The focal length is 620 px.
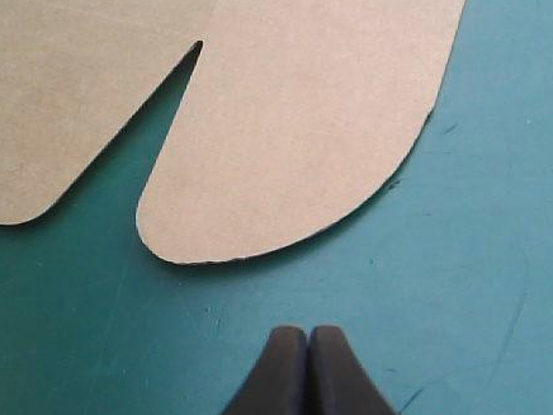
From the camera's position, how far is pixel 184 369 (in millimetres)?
227

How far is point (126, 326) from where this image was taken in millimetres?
235

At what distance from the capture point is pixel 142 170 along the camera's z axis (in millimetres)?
257

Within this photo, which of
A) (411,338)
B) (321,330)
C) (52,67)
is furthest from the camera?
(52,67)

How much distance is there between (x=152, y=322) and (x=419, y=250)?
0.339 ft

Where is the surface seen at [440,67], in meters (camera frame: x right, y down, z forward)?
(0.069, -0.059, 0.263)

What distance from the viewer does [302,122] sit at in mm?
257

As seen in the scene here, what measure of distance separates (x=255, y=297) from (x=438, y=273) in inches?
2.71

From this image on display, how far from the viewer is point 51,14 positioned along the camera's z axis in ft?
0.949

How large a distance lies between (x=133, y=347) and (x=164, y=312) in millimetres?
16

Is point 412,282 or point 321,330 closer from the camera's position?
point 321,330

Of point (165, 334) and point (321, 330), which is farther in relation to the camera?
point (165, 334)

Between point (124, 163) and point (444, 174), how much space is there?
129mm

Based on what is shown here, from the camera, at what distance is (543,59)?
0.861 feet

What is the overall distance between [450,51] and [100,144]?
0.152 meters

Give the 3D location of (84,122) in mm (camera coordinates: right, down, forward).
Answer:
(-80, -36, 266)

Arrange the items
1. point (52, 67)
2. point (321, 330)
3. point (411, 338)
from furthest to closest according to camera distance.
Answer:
point (52, 67) > point (411, 338) > point (321, 330)

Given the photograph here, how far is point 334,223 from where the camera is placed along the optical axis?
0.791 feet

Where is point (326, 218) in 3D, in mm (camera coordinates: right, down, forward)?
(19, 4, 241)

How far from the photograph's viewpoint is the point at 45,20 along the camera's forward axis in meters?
0.288

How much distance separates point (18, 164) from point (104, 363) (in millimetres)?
91

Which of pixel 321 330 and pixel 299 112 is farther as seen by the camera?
pixel 299 112

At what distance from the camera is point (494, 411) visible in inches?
8.40
